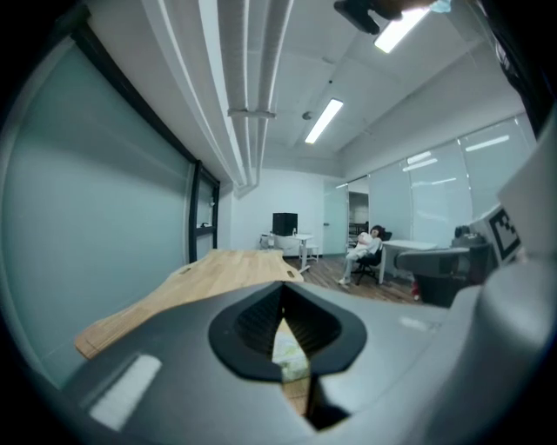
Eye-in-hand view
### How far off is pixel <364, 113> from whoever took this picture in metres?
2.24 m

### Give the pixel coordinates of any table. Not visible? Then just say 'NOT_FOUND'.
<217, 270>

